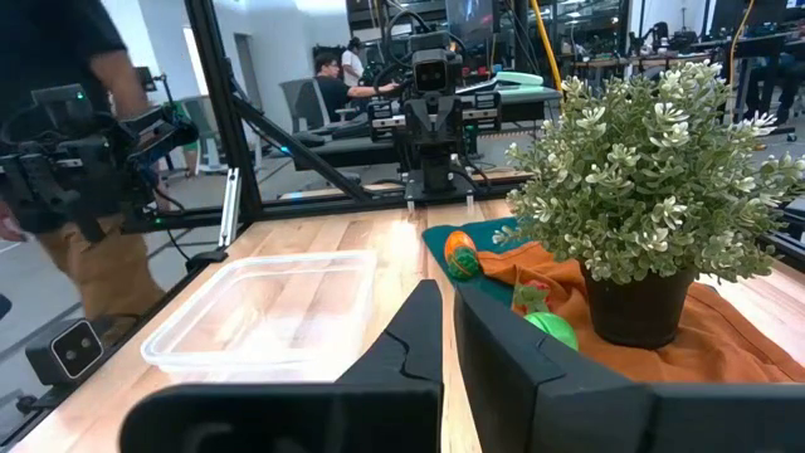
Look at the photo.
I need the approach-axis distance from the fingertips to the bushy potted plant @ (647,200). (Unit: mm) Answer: about 156 mm
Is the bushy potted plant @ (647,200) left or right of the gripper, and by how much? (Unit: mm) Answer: right by 150 mm
